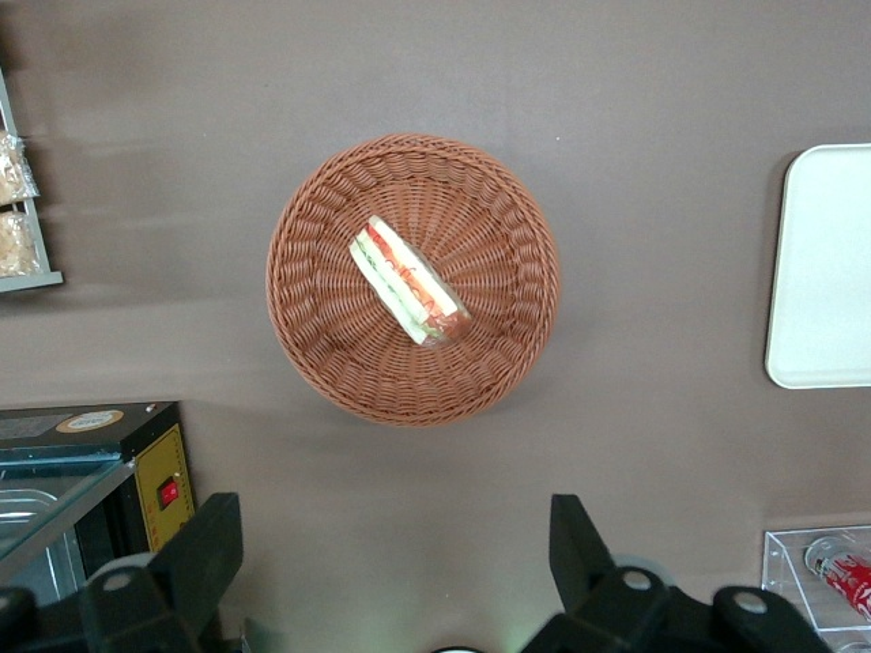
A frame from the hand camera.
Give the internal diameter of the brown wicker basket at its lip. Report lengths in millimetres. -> 272
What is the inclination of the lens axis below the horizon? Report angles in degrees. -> 78
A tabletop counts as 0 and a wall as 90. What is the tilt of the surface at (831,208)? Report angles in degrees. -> 0
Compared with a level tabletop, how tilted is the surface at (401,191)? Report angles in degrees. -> 1
